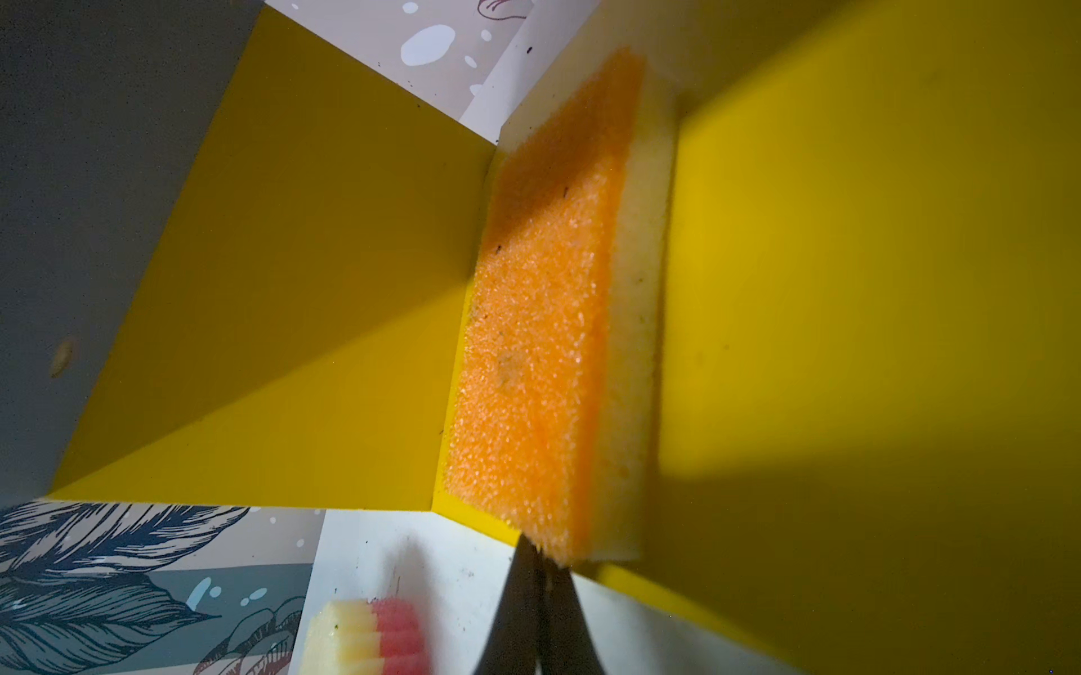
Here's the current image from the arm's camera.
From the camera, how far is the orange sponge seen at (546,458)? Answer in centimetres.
8.1 cm.
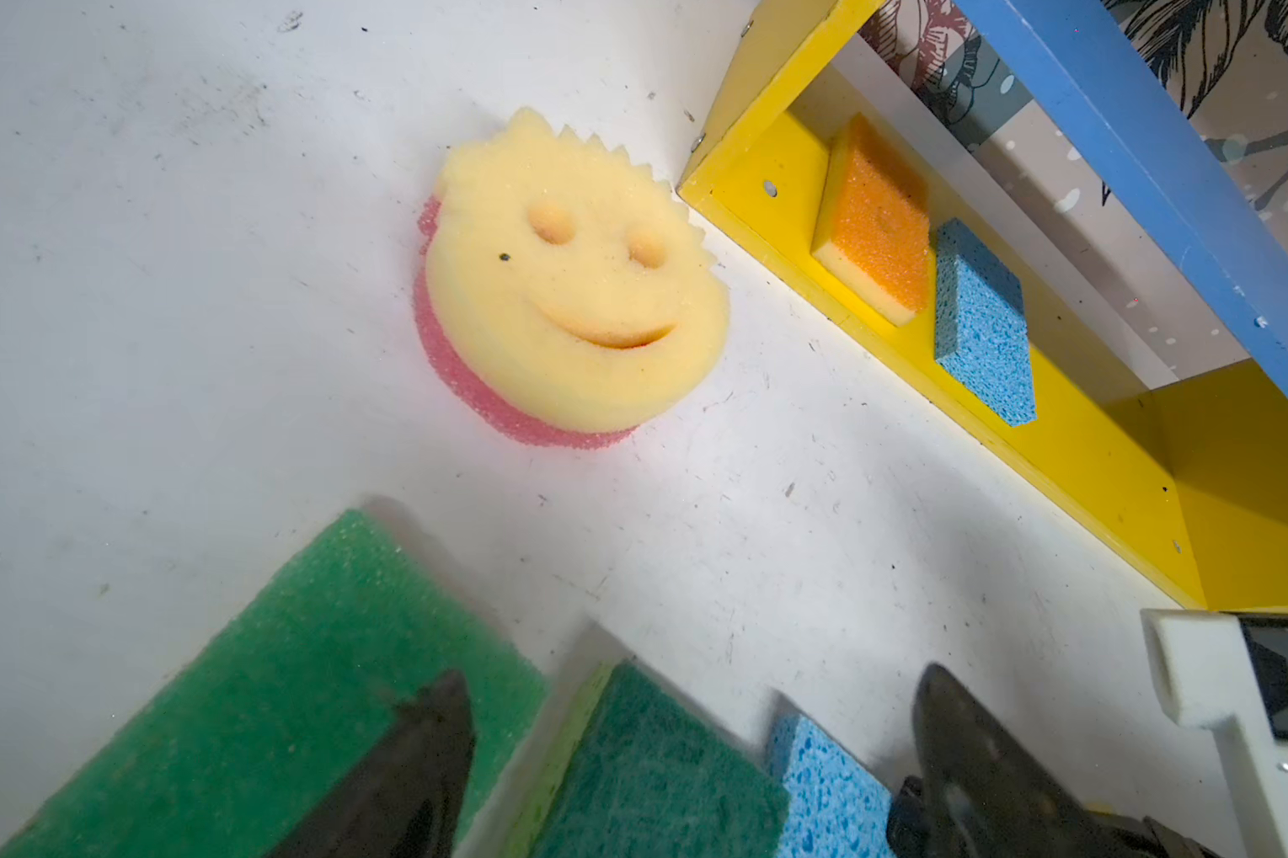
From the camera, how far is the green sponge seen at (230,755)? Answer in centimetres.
11.1 cm.
